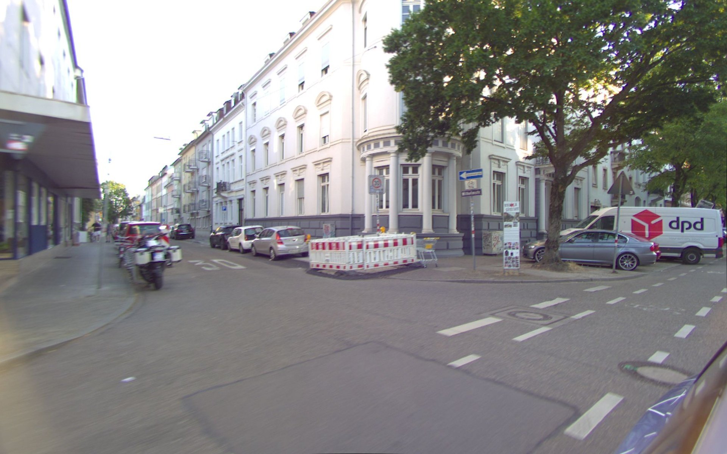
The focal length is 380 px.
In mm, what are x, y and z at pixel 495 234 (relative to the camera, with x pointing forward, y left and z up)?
(17838, -6481, -532)

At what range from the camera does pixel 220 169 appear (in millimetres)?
39707

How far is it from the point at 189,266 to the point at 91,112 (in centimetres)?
838

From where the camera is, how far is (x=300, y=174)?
76.1ft

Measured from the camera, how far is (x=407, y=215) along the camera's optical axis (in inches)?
650

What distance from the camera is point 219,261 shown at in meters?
15.8

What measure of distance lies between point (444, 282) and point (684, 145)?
23214mm

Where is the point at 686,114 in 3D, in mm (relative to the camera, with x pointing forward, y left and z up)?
(14303, -12479, 3974)

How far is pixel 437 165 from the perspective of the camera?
671 inches

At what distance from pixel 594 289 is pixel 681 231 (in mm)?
12404

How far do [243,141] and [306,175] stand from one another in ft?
44.2

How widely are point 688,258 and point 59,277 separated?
24.6 metres

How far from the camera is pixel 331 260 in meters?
12.6

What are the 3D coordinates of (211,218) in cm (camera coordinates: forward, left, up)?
(4219, 1655, 51)

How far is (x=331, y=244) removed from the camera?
12.6 metres

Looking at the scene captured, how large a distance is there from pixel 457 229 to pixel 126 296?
13.1 metres

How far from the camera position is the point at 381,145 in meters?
16.8

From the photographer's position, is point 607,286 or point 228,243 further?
point 228,243

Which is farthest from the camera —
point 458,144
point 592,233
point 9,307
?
point 458,144

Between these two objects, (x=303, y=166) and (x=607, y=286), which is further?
(x=303, y=166)

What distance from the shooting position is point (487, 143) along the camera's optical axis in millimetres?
18787

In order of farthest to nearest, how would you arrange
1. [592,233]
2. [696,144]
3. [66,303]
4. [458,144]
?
[696,144], [458,144], [592,233], [66,303]
